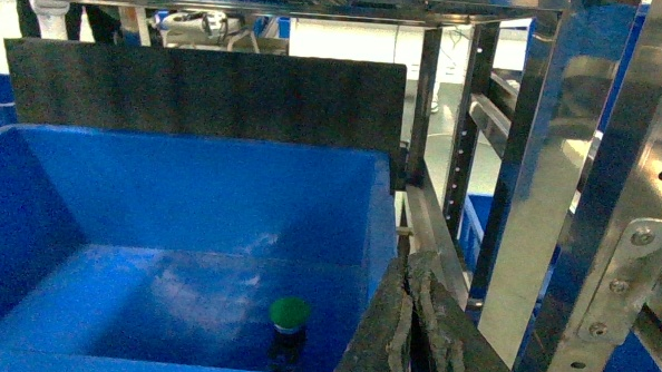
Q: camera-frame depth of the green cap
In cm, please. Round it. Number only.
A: 42
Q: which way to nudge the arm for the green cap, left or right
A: left
